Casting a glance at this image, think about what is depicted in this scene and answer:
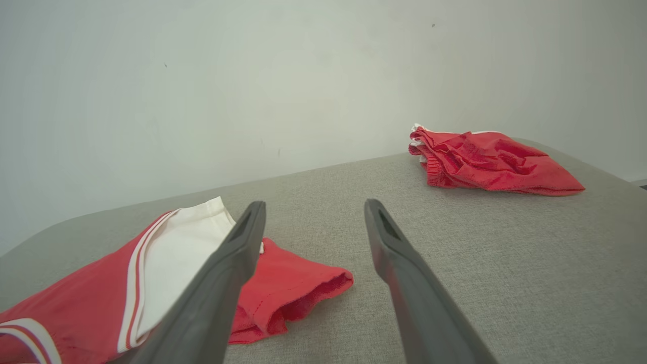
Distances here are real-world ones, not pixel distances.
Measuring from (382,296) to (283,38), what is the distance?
1.730ft

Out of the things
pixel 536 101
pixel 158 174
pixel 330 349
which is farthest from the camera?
pixel 158 174

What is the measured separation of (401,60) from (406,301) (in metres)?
0.57

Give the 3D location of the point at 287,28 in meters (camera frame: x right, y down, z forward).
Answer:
(-0.073, -0.349, 0.496)

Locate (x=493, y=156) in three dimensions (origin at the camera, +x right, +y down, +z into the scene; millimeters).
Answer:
(190, -48, 273)

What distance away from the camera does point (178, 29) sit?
49.8 cm

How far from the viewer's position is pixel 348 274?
19.6 cm

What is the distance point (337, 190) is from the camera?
364mm

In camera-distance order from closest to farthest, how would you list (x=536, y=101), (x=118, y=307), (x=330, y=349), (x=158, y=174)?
(x=330, y=349), (x=118, y=307), (x=536, y=101), (x=158, y=174)

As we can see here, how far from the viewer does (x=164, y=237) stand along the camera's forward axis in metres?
0.25

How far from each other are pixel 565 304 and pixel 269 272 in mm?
224

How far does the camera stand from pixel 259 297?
180 millimetres

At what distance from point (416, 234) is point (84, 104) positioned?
782mm

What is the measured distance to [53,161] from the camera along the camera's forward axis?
63.0cm

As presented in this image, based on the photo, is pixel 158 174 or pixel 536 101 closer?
pixel 536 101

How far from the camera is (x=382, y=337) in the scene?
17.8 cm

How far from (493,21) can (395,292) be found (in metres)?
0.65

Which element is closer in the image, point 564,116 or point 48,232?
point 48,232

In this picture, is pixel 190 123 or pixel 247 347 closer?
pixel 247 347

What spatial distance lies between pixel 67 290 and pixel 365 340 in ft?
0.89

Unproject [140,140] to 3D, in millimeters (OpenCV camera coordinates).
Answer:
(-455, -147, 604)

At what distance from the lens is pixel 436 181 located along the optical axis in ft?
1.01

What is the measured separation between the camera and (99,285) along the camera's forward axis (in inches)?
8.80
